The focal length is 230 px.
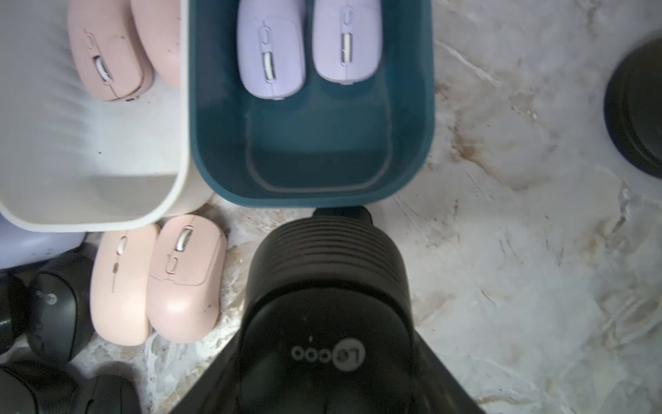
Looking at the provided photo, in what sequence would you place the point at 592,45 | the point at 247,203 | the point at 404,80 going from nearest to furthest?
the point at 247,203 < the point at 404,80 < the point at 592,45

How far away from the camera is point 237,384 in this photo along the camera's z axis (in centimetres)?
7.3

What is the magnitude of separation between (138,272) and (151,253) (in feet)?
0.057

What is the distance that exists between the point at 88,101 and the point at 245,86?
17.0 centimetres

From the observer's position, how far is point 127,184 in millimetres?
232

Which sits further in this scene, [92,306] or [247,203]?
[92,306]

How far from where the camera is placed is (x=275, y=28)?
18.9cm

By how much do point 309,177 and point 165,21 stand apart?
0.172 metres

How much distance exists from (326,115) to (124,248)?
21.4cm

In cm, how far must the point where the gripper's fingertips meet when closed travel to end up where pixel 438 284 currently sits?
14.9

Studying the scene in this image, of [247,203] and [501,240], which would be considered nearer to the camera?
[247,203]

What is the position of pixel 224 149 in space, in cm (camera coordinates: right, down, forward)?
(-8.2, -4.3, 18.7)

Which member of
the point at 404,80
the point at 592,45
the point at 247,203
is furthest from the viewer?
the point at 592,45

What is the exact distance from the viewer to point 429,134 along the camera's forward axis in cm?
14.5

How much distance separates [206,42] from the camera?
0.172 meters

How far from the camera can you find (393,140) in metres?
0.204

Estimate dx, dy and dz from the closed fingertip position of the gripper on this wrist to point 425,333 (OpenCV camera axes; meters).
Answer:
(0.088, 0.054, 0.109)

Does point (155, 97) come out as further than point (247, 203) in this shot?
Yes

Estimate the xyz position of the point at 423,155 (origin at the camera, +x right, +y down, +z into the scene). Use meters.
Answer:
(0.061, -0.030, 0.146)

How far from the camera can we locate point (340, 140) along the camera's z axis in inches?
8.37

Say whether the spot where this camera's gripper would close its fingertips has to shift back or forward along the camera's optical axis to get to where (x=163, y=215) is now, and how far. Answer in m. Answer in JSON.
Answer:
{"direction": "forward", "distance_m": 0.070}

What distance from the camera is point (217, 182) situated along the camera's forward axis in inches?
6.16

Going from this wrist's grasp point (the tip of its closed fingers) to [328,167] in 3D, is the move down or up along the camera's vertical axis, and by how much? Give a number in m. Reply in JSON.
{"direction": "up", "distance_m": 0.084}

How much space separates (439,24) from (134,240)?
1.097 feet

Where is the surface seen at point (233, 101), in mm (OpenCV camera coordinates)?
(-81, -86, 206)

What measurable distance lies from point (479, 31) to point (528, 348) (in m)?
0.264

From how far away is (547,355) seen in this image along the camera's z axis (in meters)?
0.195
